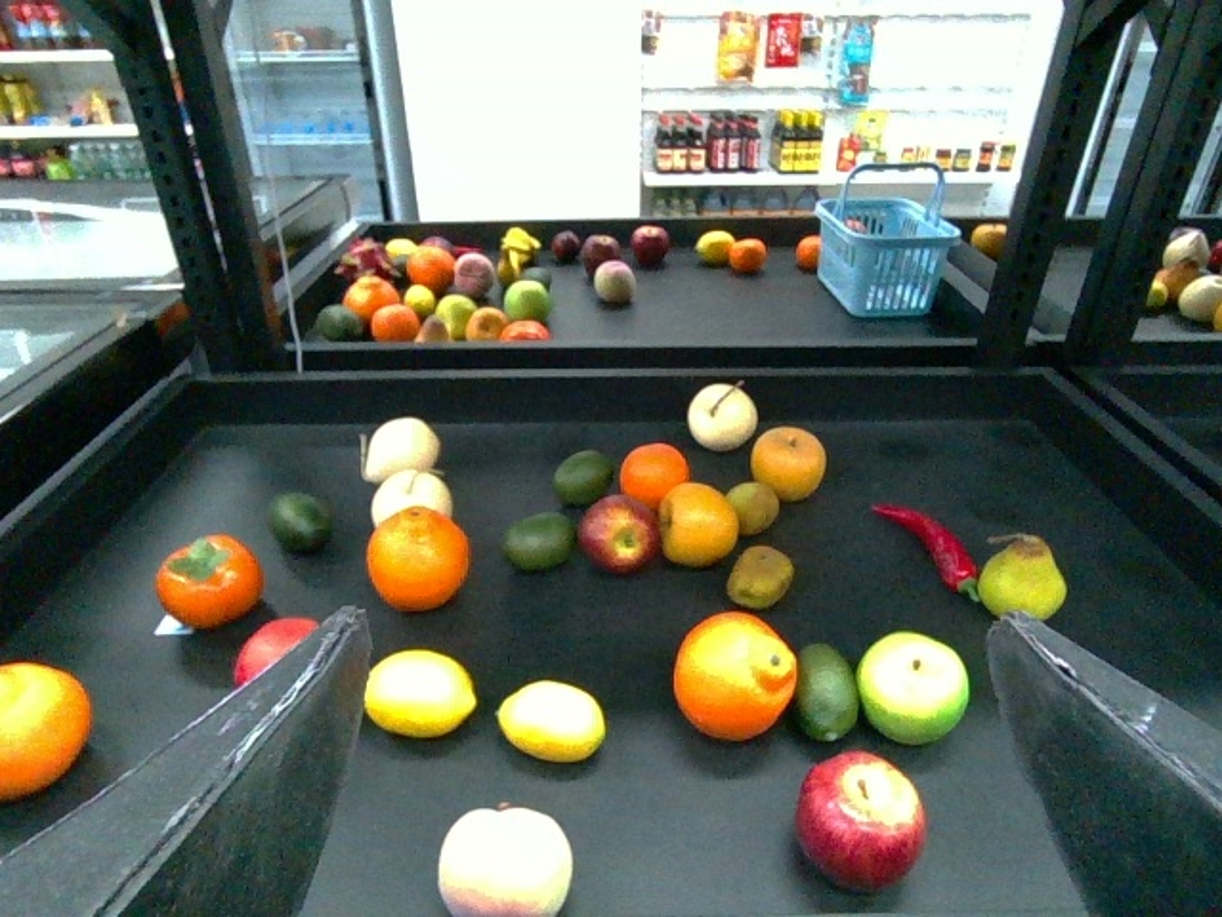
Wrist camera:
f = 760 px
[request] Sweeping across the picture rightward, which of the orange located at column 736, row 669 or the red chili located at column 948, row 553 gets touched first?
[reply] the orange
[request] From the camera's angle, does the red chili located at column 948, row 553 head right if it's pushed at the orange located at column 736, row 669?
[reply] no
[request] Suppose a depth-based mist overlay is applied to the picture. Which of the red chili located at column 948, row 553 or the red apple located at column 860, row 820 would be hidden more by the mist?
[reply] the red chili
